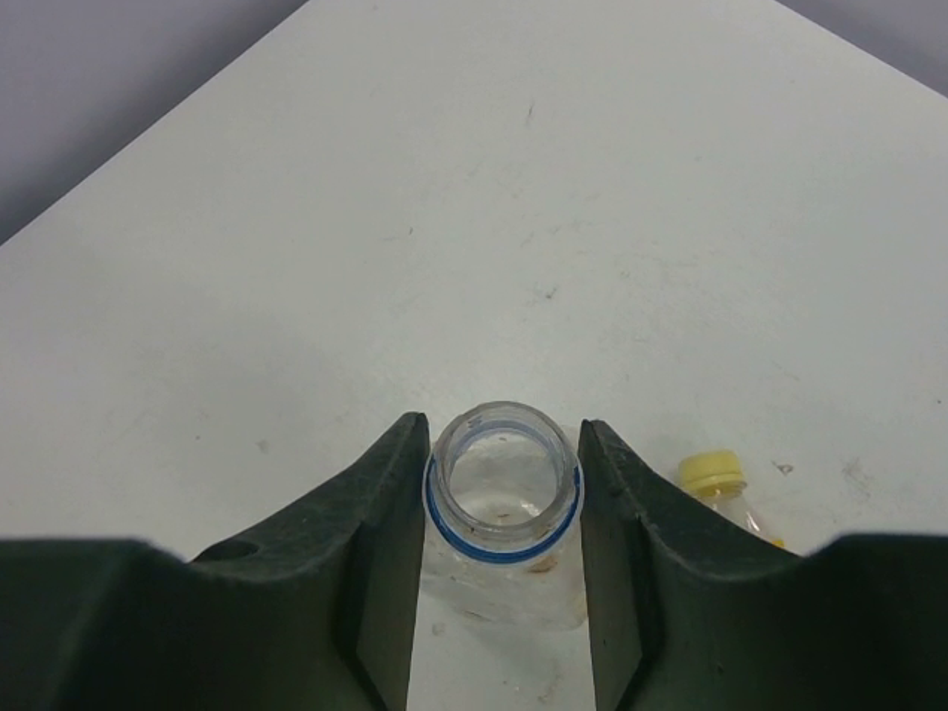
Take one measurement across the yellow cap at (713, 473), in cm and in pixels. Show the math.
Real span ≈ 3.0 cm
Edges: (678, 477), (742, 471)
Span in pixels = sqrt((742 - 678)^2 + (477 - 471)^2) = 64 px
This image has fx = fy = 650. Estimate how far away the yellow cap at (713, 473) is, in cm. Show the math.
Distance = focal length * real span / span in pixels = 650 * 3.0 / 64 = 30.5 cm
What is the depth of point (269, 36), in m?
0.461
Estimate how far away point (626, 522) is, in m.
0.087
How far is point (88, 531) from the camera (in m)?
0.343
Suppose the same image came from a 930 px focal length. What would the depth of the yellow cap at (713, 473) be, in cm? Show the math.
Distance = focal length * real span / span in pixels = 930 * 3.0 / 64 = 43.6 cm
